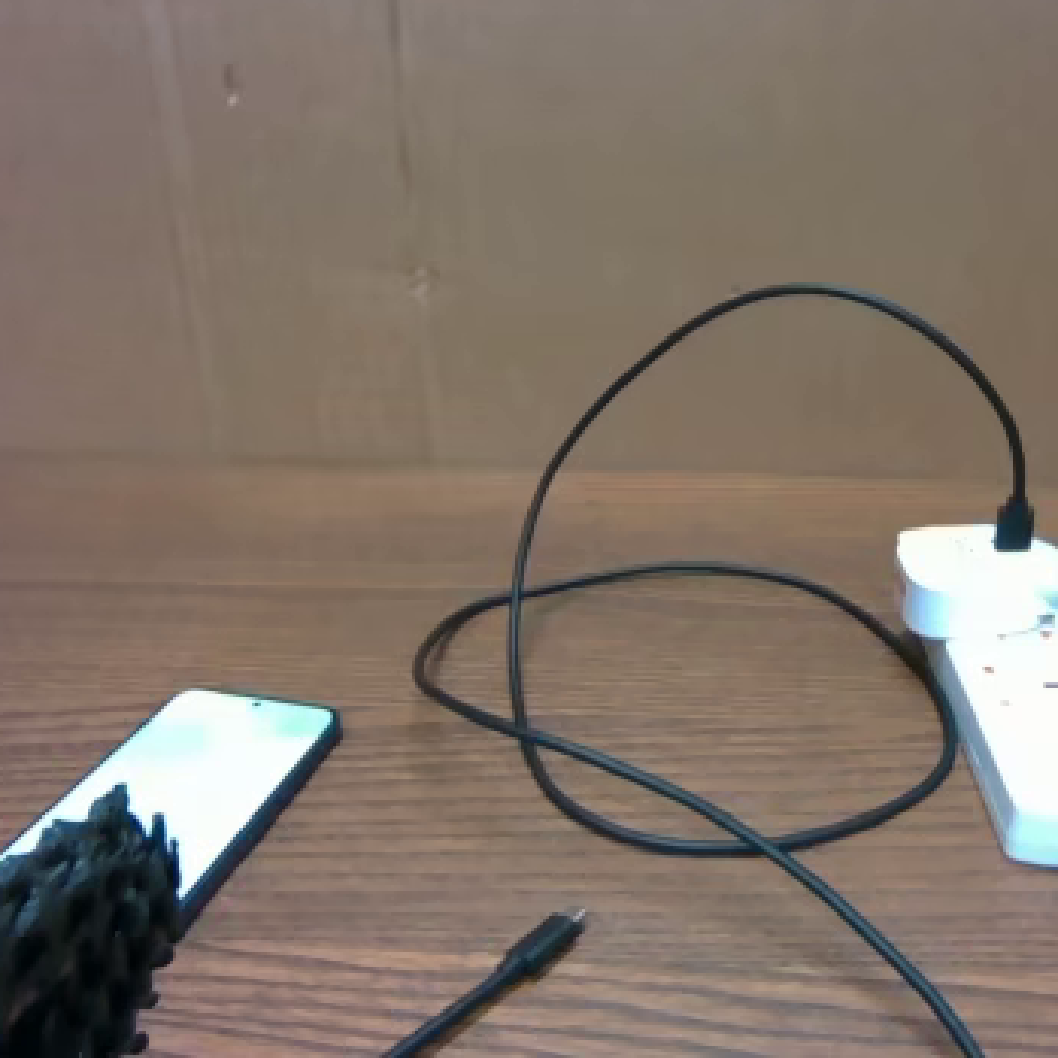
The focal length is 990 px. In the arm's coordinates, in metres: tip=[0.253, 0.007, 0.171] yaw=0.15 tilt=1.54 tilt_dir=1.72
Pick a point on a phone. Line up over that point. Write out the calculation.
Phone: pixel (219, 756)
Spot straight below the gripper: below the picture
Error right in the picture ≈ -0.173 m
Error up in the picture ≈ 0.220 m
Picture right, in the arm's axes = (cos(yaw), sin(yaw)) = (cos(0.15), sin(0.15)) = (0.989, 0.149)
Picture up, in the arm's axes = (-sin(yaw), cos(yaw)) = (-0.149, 0.989)
Move = error right * picture right + error up * picture up = -0.173 * (0.989, 0.149) + 0.220 * (-0.149, 0.989) = (-0.204, 0.192) m
Goal = tip + move = (0.253, 0.007) + (-0.204, 0.192) = (0.049, 0.199) m
Length of the move = sqrt((-0.204)^2 + 0.192^2) = 0.280 m
Already lined up (within 0.02 m)? 0.280 >= 0.02, so no
